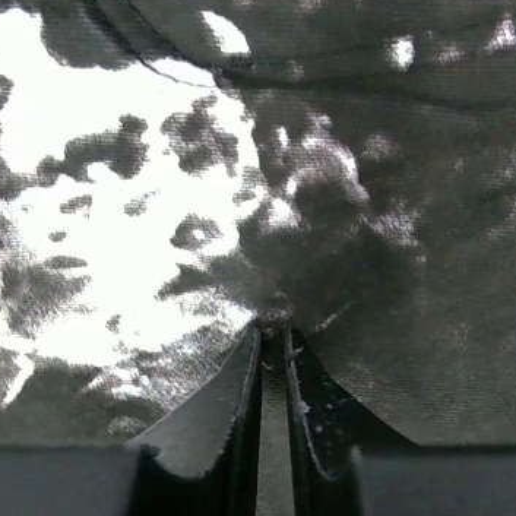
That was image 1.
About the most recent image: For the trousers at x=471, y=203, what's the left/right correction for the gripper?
Right by 4.5 cm
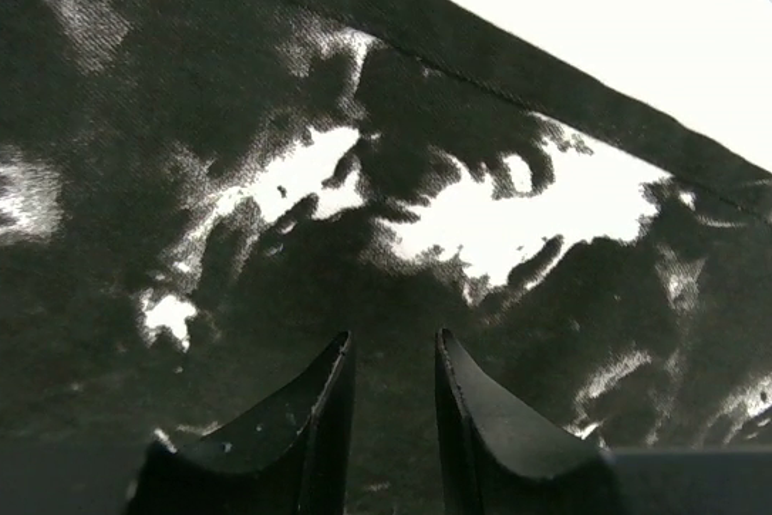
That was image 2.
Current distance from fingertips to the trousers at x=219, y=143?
Around 6.7 cm
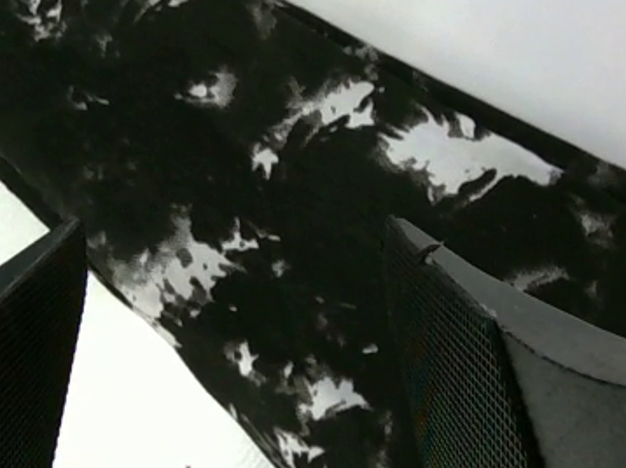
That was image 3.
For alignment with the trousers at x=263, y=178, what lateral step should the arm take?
Right by 1.3 cm
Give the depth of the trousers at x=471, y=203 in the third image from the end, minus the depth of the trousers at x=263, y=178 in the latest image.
-20.2 cm
